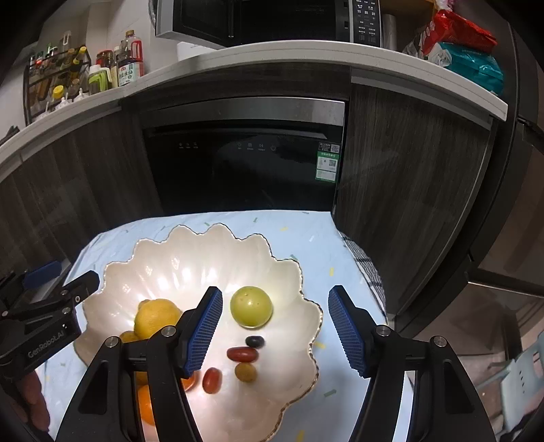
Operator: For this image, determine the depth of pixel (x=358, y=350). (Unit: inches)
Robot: 3 inches
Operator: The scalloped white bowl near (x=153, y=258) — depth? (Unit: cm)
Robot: 26 centimetres
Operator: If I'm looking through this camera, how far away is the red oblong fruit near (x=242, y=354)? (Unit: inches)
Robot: 8 inches
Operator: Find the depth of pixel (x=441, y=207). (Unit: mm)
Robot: 354 millimetres
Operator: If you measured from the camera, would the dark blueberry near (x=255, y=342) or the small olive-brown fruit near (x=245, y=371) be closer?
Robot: the small olive-brown fruit
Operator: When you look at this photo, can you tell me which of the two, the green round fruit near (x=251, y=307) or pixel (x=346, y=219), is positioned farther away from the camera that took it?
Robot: pixel (x=346, y=219)
